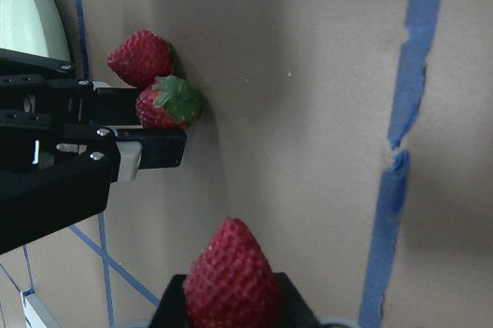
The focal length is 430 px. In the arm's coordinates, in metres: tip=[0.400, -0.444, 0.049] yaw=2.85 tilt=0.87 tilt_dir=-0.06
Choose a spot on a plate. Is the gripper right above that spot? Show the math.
Plate: pixel (11, 7)
Where the gripper would land: (319, 246)
Gap right in the image ~ -0.326 m
Gap up in the image ~ 0.114 m
Image right, in the arm's axes = (cos(yaw), sin(yaw)) = (cos(2.85), sin(2.85)) = (-0.958, 0.287)
Image up, in the arm's axes = (-sin(yaw), cos(yaw)) = (-0.287, -0.958)
Move = gap right * image right + gap up * image up = -0.326 * (-0.958, 0.287) + 0.114 * (-0.287, -0.958) = (0.280, -0.203) m
Target = tip + move = (0.400, -0.444) + (0.280, -0.203) = (0.680, -0.647) m
Distance to move = sqrt(0.280**2 + (-0.203)**2) = 0.346 m
Lined up (within 0.02 m)? 0.346 >= 0.02, so no
